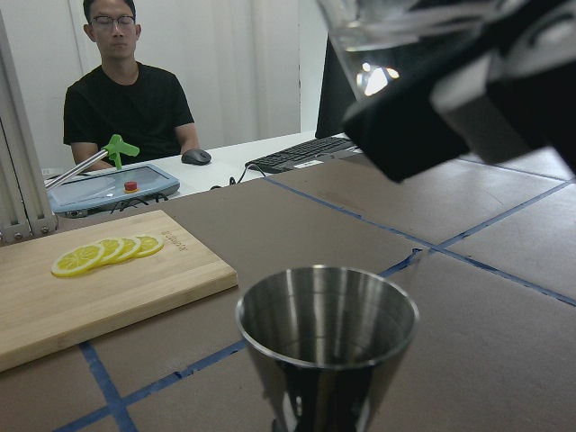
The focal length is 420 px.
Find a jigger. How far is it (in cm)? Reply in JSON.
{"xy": [327, 332], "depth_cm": 14.1}
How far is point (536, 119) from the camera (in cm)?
6.3
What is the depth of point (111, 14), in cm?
150.3
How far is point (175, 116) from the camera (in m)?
1.727
